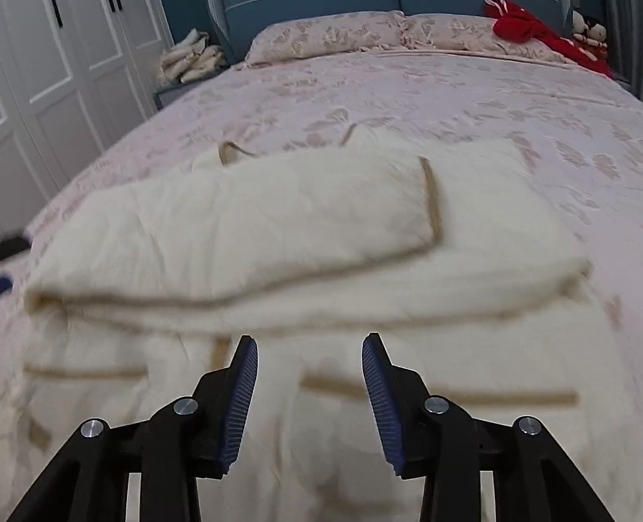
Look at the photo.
camera depth of the pink flowered cover at pixel (568,122)	0.43 metres
point (466,181) depth from viewpoint	0.28 metres
sensor-to-point (96,397) distance	0.17 metres
distance from camera to point (563,352)	0.15 metres
d(the pink flowered cover at pixel (568,122), point (583,310))	0.48 metres
measured distance point (96,397) to point (248,49)	1.72 metres
